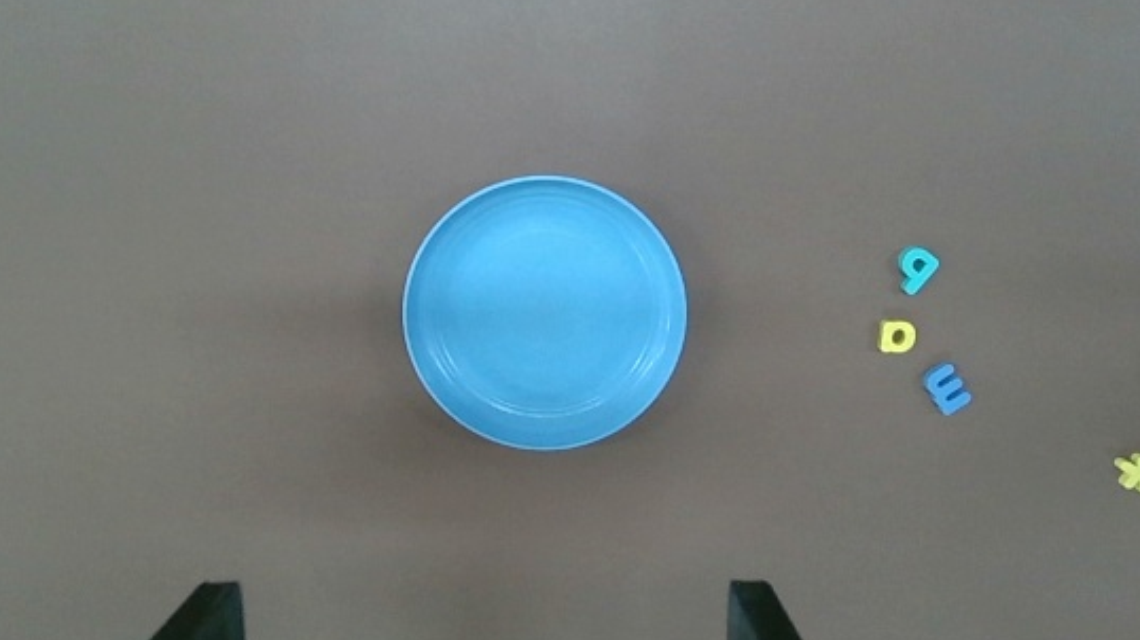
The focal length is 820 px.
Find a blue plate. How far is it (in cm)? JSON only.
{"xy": [545, 289], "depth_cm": 59.0}
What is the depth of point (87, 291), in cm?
59.0
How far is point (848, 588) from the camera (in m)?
0.653
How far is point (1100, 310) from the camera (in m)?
0.608
